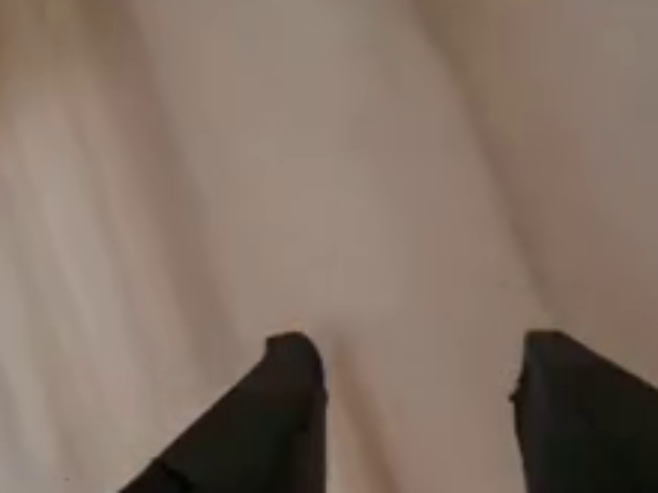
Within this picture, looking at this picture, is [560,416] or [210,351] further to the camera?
[210,351]

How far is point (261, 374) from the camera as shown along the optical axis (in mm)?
93

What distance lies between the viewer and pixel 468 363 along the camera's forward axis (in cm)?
30.7

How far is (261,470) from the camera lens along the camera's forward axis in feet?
0.241

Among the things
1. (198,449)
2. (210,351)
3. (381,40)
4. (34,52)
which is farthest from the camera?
(34,52)

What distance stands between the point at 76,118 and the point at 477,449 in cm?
21.2

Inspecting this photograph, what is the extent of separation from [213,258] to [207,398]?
54 millimetres

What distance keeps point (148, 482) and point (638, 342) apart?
0.229 m

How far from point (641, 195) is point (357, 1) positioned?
0.113 meters

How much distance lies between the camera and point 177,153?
0.369 meters

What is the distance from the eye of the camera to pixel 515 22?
0.949 ft

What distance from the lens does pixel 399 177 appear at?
316 mm

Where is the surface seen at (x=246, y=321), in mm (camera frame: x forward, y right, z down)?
(356, -30, 27)

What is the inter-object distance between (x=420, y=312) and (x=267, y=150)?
3.19 inches

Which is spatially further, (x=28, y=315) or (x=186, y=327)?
(x=28, y=315)

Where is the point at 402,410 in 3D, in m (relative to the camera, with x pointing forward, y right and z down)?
(0.322, 0.024, 0.054)

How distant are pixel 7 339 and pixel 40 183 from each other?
0.074m

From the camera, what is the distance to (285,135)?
0.340m

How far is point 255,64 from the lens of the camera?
1.131ft

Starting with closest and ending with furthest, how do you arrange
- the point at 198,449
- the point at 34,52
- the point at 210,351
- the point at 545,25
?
the point at 198,449 → the point at 545,25 → the point at 210,351 → the point at 34,52

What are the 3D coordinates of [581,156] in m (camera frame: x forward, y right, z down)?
(0.282, 0.073, -0.026)

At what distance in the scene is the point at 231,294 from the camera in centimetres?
35.9

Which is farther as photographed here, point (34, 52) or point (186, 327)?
point (34, 52)
